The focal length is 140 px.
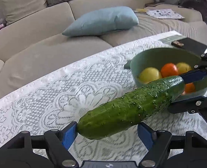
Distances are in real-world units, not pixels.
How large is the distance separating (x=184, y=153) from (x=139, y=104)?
0.084 meters

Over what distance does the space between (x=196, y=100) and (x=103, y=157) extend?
0.603 feet

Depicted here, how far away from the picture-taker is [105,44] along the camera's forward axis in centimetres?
68.6

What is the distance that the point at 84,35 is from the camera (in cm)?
78.5

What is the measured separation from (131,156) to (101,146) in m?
0.060

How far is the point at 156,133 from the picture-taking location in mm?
100

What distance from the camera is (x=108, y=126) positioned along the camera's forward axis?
132mm

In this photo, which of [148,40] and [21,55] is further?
[21,55]

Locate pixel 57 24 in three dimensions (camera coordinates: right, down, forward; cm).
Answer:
(-41.1, -53.1, 106.7)

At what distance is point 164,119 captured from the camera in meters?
0.258

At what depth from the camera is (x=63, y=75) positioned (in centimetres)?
47.8

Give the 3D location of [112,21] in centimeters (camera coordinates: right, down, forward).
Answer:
(4.5, -35.2, 70.3)

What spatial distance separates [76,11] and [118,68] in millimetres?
958

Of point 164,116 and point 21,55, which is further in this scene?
point 21,55

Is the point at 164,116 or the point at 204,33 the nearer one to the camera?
the point at 164,116

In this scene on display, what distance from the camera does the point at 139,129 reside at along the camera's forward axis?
0.129m

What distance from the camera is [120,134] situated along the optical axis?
25.3cm

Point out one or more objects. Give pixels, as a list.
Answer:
- white lace tablecloth (44, 101)
